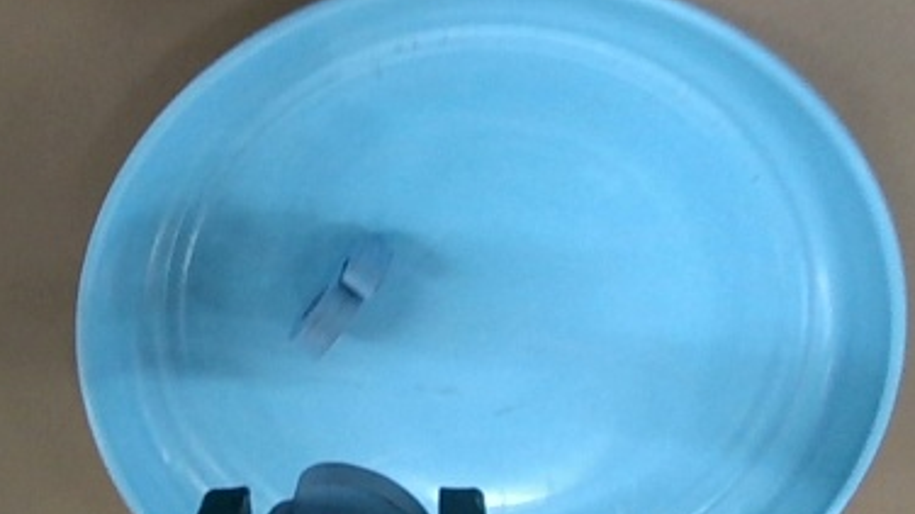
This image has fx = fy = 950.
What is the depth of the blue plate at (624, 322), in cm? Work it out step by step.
Actual size ~ 18.9 cm
Edge pixels: (103, 209), (898, 364)
Size in the image = sqrt((898 - 103)**2 + (364 - 209)**2) = 810 px
Distance = focal length * actual size / size in the image = 950 * 18.9 / 810 = 22.2 cm
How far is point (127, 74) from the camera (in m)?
0.224
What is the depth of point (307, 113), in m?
0.217
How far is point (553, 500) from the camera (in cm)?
25.9
